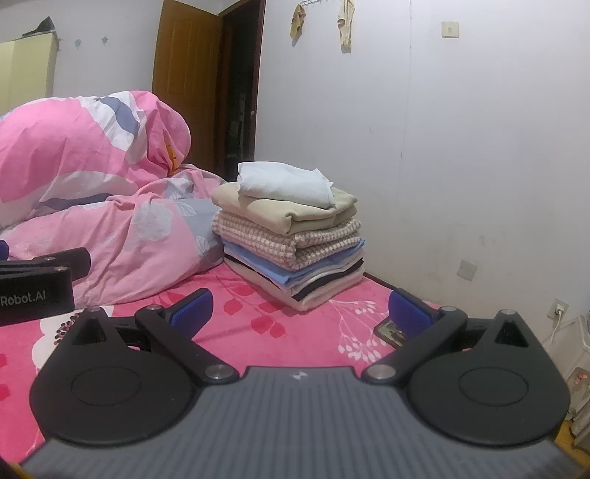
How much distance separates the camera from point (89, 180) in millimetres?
536

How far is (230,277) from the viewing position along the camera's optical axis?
65.3cm

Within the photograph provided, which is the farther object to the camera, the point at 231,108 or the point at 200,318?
the point at 231,108

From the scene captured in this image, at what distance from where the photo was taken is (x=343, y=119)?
1.154m

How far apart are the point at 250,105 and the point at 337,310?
1433mm

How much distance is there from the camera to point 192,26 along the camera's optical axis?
1.296 metres

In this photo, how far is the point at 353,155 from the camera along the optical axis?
1.170 meters

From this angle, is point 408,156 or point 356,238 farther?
point 408,156

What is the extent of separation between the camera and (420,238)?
1.025 metres

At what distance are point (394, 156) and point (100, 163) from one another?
3.339 ft

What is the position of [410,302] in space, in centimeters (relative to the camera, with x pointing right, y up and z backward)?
(4.8, -3.2, -10.8)

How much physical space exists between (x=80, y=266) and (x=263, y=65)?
1608mm

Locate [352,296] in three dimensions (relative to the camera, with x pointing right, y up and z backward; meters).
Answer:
(0.121, -0.153, -0.607)

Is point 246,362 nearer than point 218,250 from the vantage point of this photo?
Yes

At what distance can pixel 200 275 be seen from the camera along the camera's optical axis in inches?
25.17

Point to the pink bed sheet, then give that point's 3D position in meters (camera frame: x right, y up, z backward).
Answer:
[258,317], at (-0.084, -0.177, -0.527)

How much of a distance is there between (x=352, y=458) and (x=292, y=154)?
1467mm

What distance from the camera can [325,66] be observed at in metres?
1.131
